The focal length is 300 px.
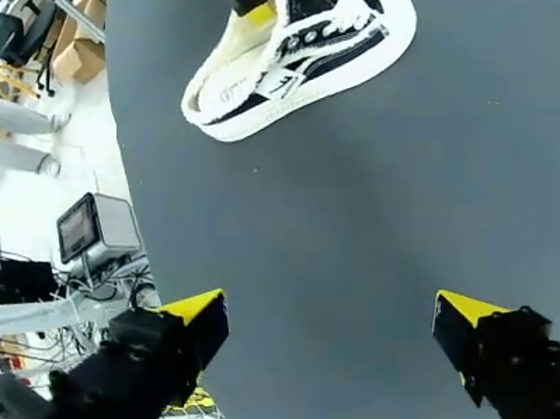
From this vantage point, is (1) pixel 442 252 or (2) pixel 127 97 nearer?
(1) pixel 442 252

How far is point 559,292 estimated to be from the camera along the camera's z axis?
193 millimetres

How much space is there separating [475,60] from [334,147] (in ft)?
0.628

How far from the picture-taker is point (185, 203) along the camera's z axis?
0.312 metres

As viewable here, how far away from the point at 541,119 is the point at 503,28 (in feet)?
0.426

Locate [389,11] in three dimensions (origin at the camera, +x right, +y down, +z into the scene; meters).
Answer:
(0.100, -0.190, 0.222)

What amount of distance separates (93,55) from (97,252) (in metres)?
1.236

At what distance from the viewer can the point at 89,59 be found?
136.4 centimetres

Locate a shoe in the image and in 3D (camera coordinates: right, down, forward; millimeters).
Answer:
(340, 55), at (51, -138, 234)

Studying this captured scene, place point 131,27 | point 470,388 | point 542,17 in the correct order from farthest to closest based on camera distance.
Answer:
point 131,27
point 542,17
point 470,388

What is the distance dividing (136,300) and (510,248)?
3.928 feet

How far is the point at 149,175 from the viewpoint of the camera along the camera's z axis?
33.3 cm

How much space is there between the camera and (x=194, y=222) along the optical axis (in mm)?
307

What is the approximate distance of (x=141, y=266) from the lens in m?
1.071

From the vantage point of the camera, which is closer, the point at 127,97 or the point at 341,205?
the point at 341,205

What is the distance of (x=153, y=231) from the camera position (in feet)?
1.054

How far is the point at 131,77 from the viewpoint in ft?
1.215

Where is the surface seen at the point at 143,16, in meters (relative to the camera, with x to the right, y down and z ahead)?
(-0.253, -0.322, 0.392)
